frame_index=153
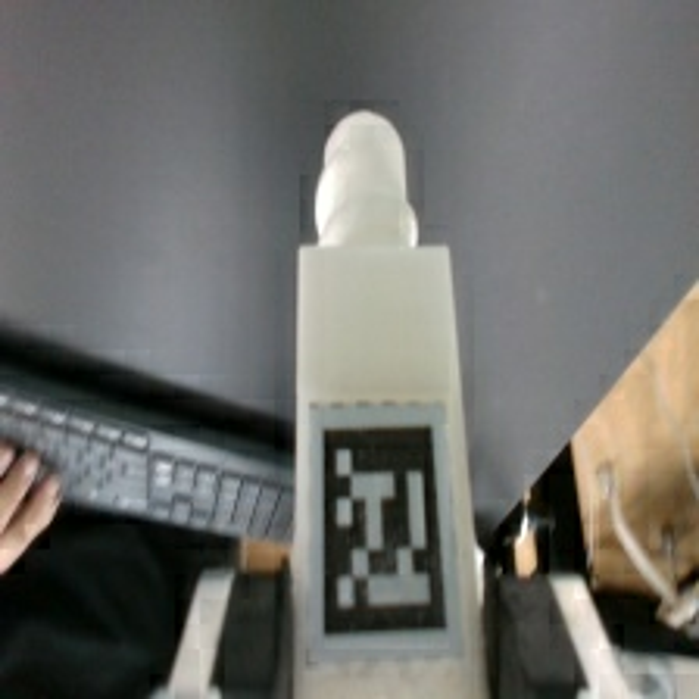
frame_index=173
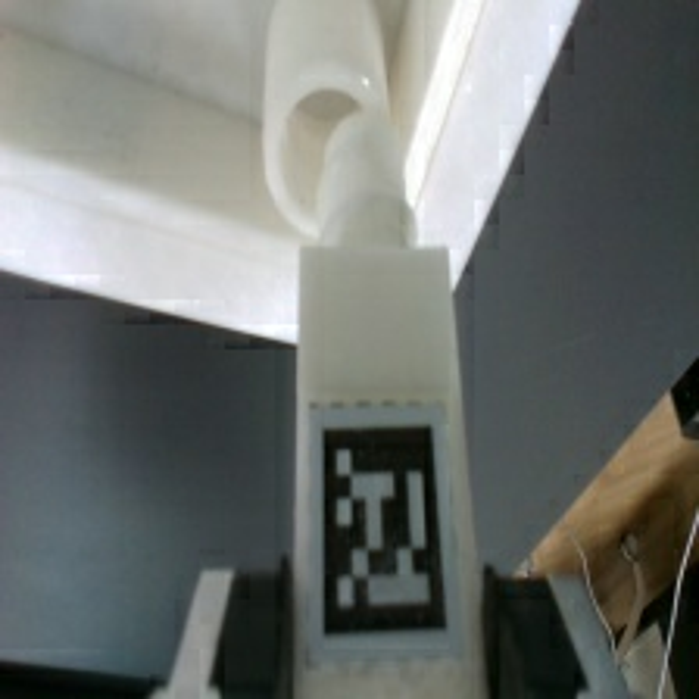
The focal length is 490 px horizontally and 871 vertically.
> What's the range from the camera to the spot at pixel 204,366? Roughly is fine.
8 in
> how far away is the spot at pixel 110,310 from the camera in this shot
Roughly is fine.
7 in
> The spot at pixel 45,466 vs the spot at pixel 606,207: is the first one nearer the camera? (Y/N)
N
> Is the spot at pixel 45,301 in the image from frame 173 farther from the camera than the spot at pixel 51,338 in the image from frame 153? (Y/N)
N
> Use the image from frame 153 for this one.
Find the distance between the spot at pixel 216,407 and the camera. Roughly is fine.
17 in
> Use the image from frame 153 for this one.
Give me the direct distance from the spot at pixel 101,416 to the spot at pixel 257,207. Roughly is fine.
7 in
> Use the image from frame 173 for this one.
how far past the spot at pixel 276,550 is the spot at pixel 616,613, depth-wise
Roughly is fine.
71 in
